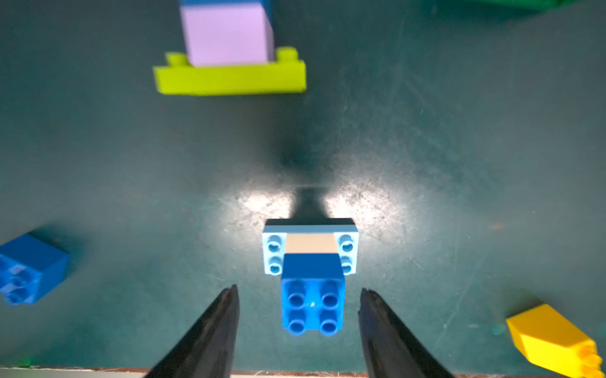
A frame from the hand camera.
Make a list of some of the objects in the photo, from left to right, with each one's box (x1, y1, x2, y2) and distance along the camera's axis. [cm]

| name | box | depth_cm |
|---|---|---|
| yellow toy brick | [153, 47, 306, 96] | 9.0 |
| pink toy brick | [180, 3, 274, 66] | 8.2 |
| light blue toy brick | [262, 224, 359, 275] | 13.5 |
| blue toy brick | [281, 253, 345, 336] | 9.9 |
| beige toy brick | [285, 233, 339, 254] | 12.5 |

